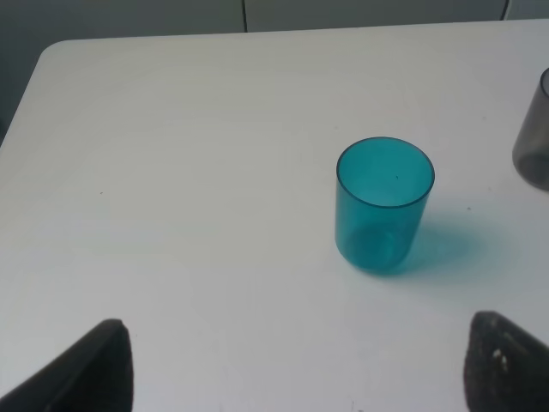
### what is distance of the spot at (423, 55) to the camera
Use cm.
Approximately 67.1 cm

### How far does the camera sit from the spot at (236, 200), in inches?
Approximately 20.4 in

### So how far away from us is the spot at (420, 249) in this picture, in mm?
Approximately 478 mm

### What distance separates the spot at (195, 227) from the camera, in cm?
Approximately 49.6 cm

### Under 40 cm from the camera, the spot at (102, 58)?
No

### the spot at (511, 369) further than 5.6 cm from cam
Yes

